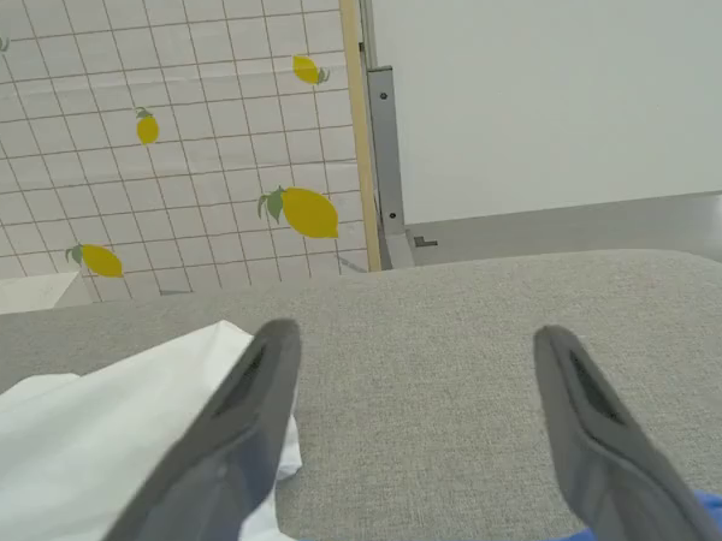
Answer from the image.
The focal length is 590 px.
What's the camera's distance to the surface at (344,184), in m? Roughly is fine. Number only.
0.88

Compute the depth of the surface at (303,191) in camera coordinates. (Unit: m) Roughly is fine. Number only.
0.88

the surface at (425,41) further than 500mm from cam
Yes

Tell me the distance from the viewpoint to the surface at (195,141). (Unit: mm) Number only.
836

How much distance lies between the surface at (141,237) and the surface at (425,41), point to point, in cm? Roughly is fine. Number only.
54

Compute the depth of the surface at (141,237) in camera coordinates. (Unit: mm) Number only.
910

